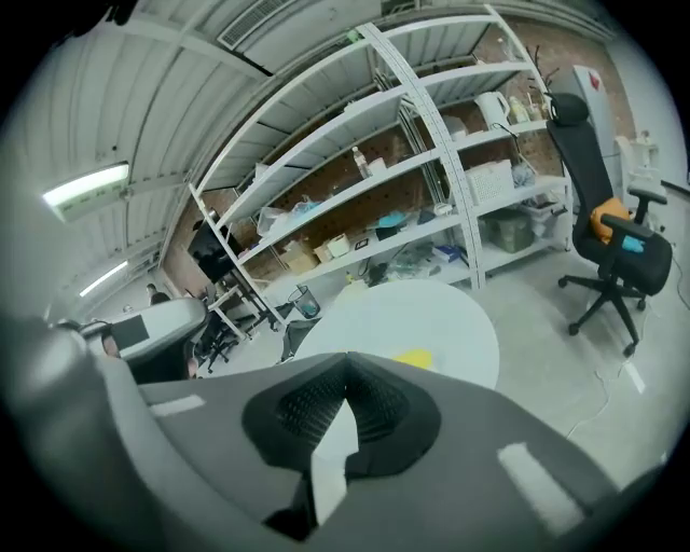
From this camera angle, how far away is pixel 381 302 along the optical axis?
19.13 inches

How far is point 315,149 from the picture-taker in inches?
39.69

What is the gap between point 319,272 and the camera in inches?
51.05

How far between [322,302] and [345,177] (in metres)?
1.281

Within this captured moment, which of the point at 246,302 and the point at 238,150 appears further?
the point at 246,302

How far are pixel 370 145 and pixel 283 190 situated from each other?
38.11 inches

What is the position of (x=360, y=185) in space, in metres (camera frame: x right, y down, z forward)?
(0.078, -0.521, 0.892)

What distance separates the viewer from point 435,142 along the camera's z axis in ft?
2.241

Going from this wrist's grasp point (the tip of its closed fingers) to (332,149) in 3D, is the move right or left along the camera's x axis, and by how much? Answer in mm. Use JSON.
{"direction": "left", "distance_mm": 117}

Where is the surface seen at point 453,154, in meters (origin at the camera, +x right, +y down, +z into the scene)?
(0.587, -0.662, 0.686)

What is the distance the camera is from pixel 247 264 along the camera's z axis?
2.239 meters

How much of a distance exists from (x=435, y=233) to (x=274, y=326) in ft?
7.422

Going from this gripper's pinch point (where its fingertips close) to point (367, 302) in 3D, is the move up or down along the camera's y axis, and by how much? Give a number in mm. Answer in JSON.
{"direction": "down", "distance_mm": 39}

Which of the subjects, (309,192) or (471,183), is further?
(309,192)

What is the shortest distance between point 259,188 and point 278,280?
37.18 inches

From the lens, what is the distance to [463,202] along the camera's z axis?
798mm

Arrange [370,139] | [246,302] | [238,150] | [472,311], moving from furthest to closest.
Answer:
1. [246,302]
2. [370,139]
3. [238,150]
4. [472,311]

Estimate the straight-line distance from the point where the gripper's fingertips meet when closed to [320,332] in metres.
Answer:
0.418

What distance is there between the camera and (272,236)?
1.201 meters

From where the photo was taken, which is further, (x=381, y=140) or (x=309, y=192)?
(x=309, y=192)

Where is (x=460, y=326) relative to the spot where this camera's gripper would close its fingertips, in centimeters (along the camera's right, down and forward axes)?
(23.1, 5.0, 16.8)

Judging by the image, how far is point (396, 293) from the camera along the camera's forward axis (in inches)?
18.65

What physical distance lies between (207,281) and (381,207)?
3.591 meters

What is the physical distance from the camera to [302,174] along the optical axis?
54.58 inches

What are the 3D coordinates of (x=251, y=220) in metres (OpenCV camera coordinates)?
(-1.185, -0.662, 1.793)

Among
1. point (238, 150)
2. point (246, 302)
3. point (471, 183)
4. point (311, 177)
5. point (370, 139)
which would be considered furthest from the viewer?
point (246, 302)

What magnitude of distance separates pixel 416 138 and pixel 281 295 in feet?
8.491
